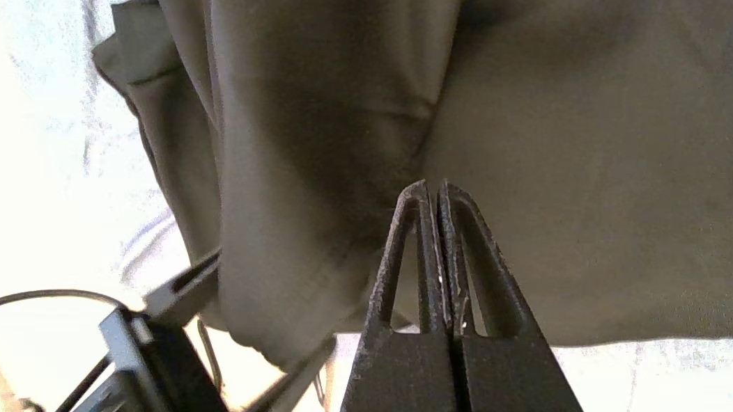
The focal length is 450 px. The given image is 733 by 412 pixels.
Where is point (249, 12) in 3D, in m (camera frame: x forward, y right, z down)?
(0.179, -0.046, -0.077)

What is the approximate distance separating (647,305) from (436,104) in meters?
0.150

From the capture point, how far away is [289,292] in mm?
196

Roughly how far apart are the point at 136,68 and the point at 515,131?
0.985 feet

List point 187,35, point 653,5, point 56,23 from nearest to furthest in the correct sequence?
point 653,5 < point 187,35 < point 56,23

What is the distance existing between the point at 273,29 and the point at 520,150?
132 mm

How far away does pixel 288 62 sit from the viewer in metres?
0.188

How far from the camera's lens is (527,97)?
217mm

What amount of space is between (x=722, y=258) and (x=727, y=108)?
67 millimetres

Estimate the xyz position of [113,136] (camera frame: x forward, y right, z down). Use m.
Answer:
(0.477, -0.263, -0.073)

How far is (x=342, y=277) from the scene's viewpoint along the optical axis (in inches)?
7.67

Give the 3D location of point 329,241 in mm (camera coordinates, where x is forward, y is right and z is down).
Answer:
(195, -16, 15)

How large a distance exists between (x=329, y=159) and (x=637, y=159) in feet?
0.464

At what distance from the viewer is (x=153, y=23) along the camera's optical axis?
0.351 metres

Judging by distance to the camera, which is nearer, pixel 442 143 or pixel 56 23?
pixel 442 143

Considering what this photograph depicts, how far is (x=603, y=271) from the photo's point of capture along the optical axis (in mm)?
221

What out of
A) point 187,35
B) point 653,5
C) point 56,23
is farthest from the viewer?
point 56,23

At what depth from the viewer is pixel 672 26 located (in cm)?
17.8

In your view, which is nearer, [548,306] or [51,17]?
[548,306]

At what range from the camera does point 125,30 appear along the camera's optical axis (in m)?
0.364

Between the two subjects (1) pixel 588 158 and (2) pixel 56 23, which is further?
(2) pixel 56 23

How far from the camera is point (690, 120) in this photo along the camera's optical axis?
18.2cm

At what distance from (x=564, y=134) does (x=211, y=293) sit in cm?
18.6
